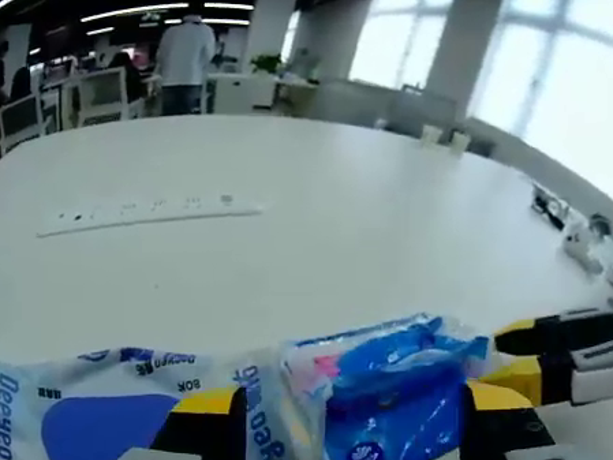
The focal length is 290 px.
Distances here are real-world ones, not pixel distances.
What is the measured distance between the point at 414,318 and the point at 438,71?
3.068 meters

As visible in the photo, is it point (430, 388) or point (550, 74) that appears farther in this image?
point (550, 74)

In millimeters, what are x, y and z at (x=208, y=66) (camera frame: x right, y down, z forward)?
(-923, -1498, 2226)

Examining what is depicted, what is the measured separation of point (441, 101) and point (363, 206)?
202.8 centimetres

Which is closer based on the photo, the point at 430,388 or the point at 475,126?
the point at 430,388

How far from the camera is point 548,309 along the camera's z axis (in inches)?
10.49

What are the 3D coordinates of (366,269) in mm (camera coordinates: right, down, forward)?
(59, 38, 277)

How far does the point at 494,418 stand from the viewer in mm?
65

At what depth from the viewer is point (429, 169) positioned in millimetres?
666

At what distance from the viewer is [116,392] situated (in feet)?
0.409

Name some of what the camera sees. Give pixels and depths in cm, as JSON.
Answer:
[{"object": "blue plastic packet", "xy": [385, 391], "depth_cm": 13.9}, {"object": "white table", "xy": [328, 223], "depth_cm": 34.2}, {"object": "white power strip", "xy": [150, 213], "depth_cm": 30.3}]

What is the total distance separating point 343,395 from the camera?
12.2 centimetres

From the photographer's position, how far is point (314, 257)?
0.281 meters

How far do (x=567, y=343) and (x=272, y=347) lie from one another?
0.215 m

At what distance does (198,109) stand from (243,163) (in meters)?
2.464

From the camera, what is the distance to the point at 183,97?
7.240ft

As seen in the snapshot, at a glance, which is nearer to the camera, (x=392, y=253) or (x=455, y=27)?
(x=392, y=253)

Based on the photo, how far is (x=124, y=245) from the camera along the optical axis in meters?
0.251
